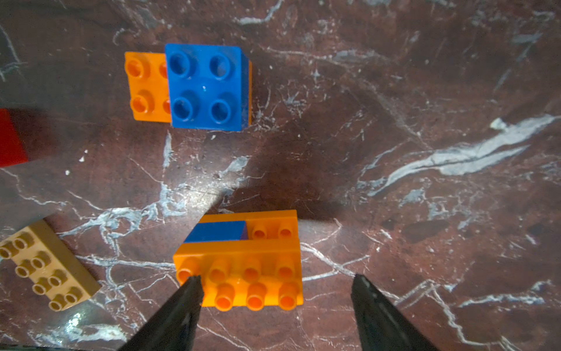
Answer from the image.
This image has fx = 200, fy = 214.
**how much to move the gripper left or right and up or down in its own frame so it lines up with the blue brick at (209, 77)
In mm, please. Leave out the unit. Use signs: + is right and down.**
-29, -84

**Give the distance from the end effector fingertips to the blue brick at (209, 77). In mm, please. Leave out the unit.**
93

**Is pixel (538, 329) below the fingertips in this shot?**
yes

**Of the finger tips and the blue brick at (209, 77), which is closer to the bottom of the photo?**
the finger tips

